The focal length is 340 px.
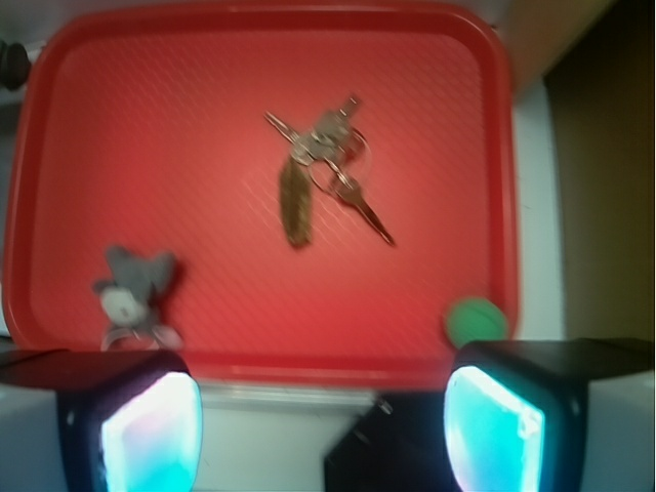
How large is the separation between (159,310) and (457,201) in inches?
9.82

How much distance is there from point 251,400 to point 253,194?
162 millimetres

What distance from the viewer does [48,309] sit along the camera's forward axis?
0.272 m

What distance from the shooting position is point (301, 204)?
25.5 cm

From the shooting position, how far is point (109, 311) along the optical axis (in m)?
0.237

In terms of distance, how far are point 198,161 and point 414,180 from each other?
0.175 m

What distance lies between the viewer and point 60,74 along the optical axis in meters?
0.288

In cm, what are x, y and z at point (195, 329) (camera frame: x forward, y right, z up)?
(26.6, -9.2, -6.2)

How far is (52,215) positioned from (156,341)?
0.145 m

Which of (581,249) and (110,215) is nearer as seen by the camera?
(581,249)

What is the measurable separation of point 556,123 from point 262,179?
0.248m

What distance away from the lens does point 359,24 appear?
275 mm

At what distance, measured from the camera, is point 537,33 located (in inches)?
8.74

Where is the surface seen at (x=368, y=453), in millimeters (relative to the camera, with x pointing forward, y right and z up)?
(230, 40, -141)

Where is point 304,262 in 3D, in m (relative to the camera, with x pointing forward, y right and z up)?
(0.265, -0.005, -0.009)

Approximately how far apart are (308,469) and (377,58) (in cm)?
33.7

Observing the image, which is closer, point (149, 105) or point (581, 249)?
point (581, 249)

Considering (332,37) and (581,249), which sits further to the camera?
(332,37)

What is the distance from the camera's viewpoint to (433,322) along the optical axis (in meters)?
0.259

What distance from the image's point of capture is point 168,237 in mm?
272

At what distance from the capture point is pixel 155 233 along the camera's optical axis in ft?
0.894
